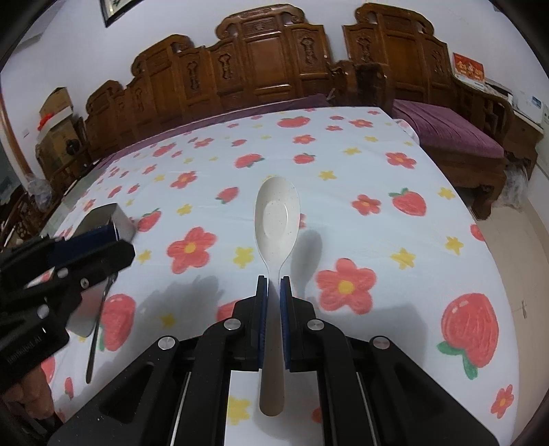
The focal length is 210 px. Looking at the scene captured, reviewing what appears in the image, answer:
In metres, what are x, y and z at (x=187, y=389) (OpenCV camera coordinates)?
(-0.025, 0.046, 0.044)

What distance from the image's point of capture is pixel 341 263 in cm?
19.2

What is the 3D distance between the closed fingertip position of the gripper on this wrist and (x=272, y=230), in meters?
0.039

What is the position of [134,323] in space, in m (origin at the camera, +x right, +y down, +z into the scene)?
(-0.156, 0.103, 0.183)

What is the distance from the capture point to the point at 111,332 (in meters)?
0.177

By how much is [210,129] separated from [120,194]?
1.027 ft

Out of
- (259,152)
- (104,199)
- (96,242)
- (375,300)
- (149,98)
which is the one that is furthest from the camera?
(149,98)

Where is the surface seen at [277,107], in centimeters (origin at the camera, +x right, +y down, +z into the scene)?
(2.2, -61.9, 93.1)

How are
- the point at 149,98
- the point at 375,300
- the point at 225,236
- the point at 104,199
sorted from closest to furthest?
the point at 375,300 → the point at 225,236 → the point at 104,199 → the point at 149,98

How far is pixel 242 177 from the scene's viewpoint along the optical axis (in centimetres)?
32.5

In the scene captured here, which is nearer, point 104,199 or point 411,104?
point 104,199

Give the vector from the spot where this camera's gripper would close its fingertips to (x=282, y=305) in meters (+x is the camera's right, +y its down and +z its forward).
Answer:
(0.003, -0.001, -0.033)

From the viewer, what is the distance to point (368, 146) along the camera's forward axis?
0.328 m

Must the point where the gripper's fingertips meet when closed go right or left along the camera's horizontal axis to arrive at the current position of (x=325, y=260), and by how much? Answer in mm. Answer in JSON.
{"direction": "right", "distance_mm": 49}

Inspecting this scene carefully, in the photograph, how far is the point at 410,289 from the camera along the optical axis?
0.157m

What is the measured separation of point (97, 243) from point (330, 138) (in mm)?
393

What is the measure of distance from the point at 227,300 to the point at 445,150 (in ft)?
2.690

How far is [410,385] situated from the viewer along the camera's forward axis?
4.4cm

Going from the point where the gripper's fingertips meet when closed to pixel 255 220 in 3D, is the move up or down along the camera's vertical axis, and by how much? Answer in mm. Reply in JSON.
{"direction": "up", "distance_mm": 44}

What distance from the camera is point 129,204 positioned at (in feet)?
1.185

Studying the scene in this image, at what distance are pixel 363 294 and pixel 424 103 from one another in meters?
1.329

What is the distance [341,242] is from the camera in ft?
0.682

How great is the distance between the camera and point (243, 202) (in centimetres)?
28.0

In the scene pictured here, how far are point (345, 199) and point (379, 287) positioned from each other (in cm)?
12.2

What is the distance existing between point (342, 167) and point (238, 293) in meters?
0.231

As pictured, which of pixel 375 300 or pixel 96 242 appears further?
pixel 375 300

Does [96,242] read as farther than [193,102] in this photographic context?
No
